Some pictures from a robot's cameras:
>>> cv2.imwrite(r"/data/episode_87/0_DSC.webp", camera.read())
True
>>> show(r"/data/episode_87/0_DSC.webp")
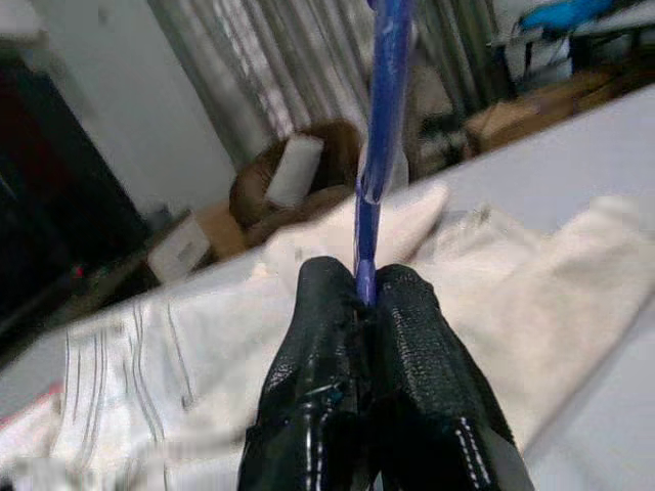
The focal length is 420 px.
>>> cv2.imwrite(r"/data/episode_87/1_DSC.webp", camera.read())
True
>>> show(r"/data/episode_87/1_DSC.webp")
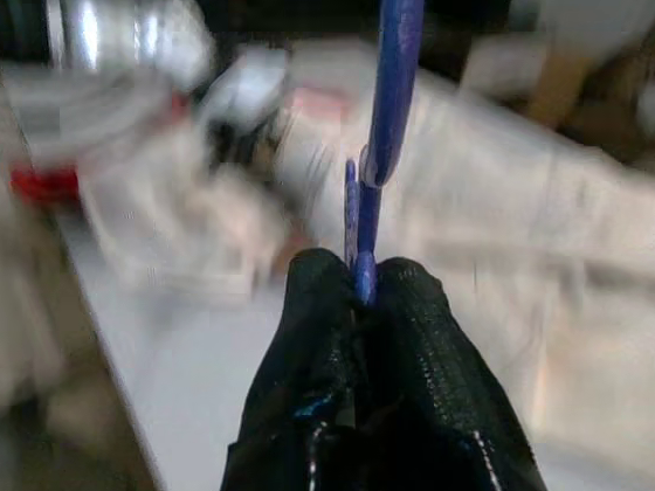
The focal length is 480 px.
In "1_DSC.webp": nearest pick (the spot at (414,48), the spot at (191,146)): The spot at (414,48)
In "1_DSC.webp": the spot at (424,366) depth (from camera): 2.5 inches
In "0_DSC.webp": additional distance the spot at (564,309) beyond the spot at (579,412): 1.6 inches
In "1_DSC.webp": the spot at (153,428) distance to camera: 11.9 inches
